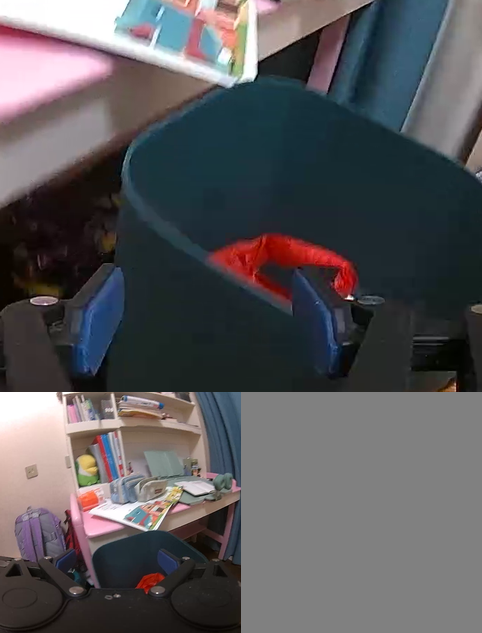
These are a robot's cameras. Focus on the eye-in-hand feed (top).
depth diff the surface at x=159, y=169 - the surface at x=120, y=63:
-67 millimeters.
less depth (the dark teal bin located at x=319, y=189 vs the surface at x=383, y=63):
The dark teal bin located at x=319, y=189.
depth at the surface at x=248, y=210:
449 millimeters.
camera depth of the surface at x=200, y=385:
283 millimeters.
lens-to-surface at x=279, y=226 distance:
462 millimeters.
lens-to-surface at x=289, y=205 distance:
450 millimeters.
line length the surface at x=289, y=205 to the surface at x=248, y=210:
36 millimeters.
